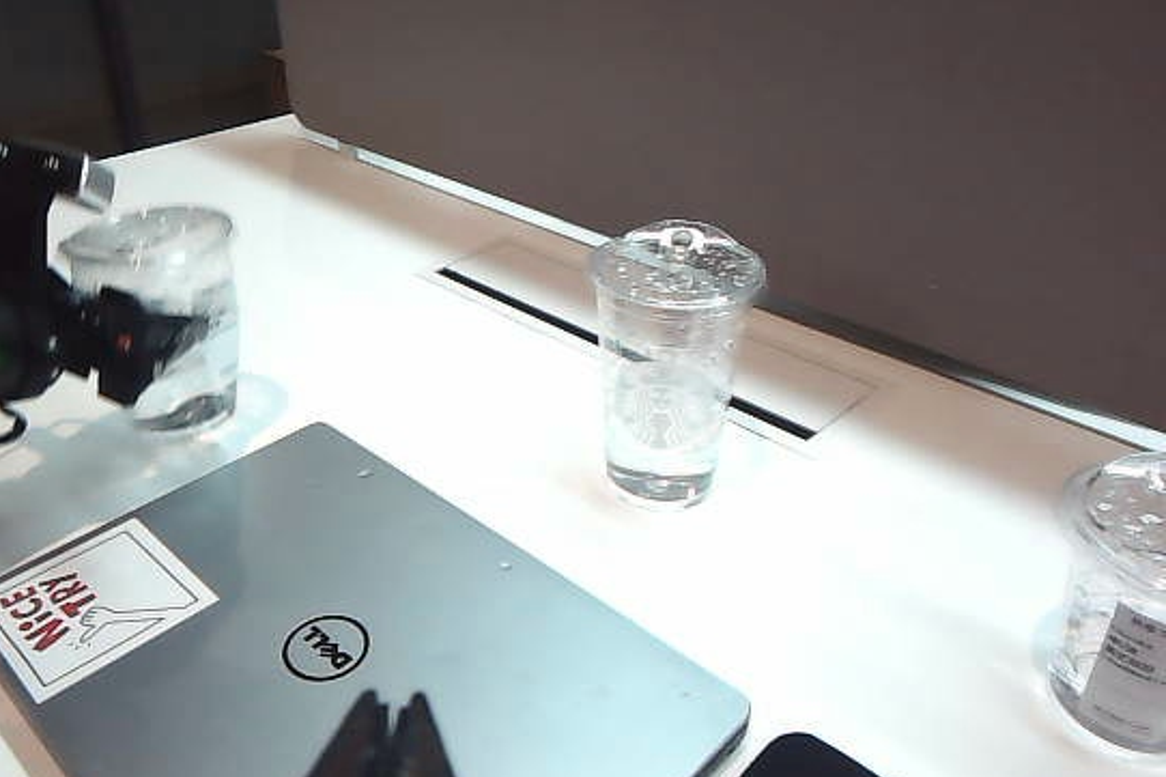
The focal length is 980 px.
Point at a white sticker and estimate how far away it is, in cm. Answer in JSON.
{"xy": [74, 614], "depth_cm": 48.5}
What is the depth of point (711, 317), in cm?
50.3
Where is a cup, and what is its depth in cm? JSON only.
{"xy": [676, 283], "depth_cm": 51.2}
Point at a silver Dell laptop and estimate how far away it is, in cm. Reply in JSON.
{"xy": [188, 648], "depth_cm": 46.3}
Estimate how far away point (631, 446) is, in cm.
56.3
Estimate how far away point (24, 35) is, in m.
2.57
